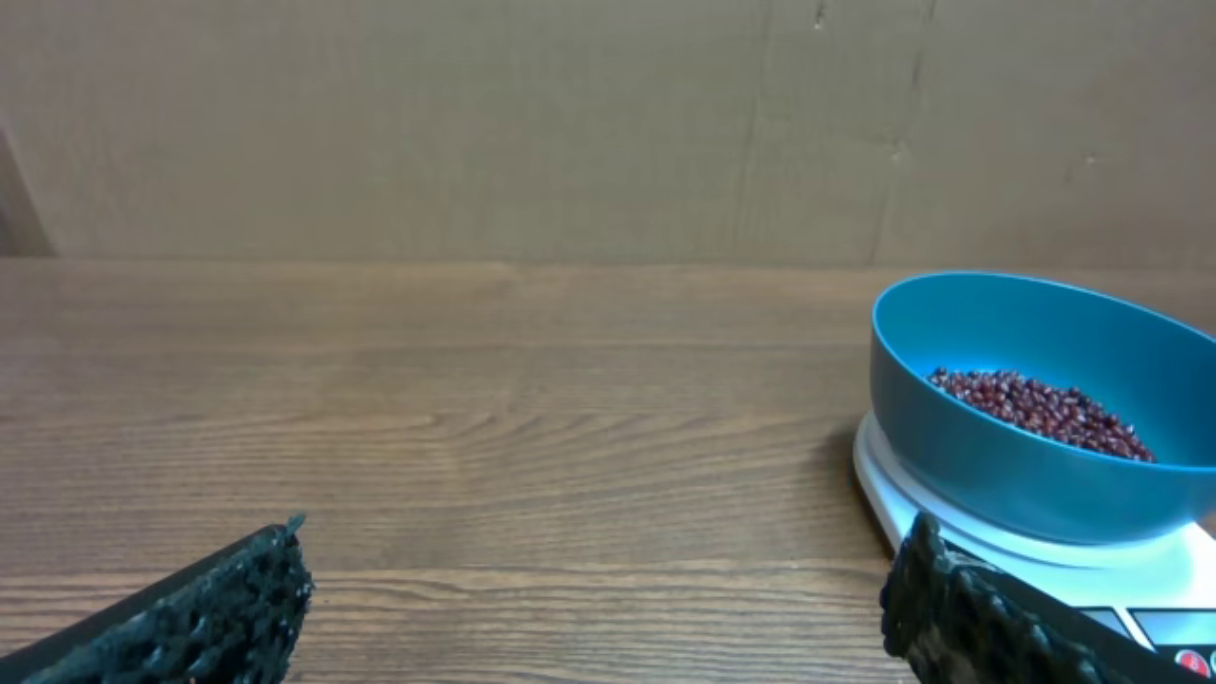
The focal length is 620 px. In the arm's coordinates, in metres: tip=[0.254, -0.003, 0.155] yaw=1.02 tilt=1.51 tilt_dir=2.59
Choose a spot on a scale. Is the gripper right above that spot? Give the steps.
Scale: at (1137, 586)
Spot straight below the gripper: below the image
Error right in the image ≈ 0.235 m
Error up in the image ≈ 0.115 m
Image right, in the arm's axes = (cos(yaw), sin(yaw)) = (cos(1.02), sin(1.02)) = (0.523, 0.852)
Image up, in the arm's axes = (-sin(yaw), cos(yaw)) = (-0.852, 0.523)
Move = error right × image right + error up × image up = 0.235 × (0.523, 0.852) + 0.115 × (-0.852, 0.523) = (0.025, 0.260) m
New position = tip + move = (0.254, -0.003) + (0.025, 0.260) = (0.279, 0.257) m
Distance to move = √(0.025² + 0.260²) = 0.261 m
Lined up (within 0.02 m)? 0.261 ≥ 0.02, so no
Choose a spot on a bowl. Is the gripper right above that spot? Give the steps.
Bowl: at (964, 322)
Spot straight below the gripper: below the image
Error right in the image ≈ 0.209 m
Error up in the image ≈ 0.255 m
Image right, in the arm's axes = (cos(yaw), sin(yaw)) = (cos(1.02), sin(1.02)) = (0.523, 0.852)
Image up, in the arm's axes = (-sin(yaw), cos(yaw)) = (-0.852, 0.523)
Move = error right × image right + error up × image up = 0.209 × (0.523, 0.852) + 0.255 × (-0.852, 0.523) = (-0.108, 0.311) m
New position = tip + move = (0.254, -0.003) + (-0.108, 0.311) = (0.146, 0.308) m
Distance to move = √((-0.108)² + 0.311²) = 0.329 m
Lined up (within 0.02 m)? 0.329 ≥ 0.02, so no
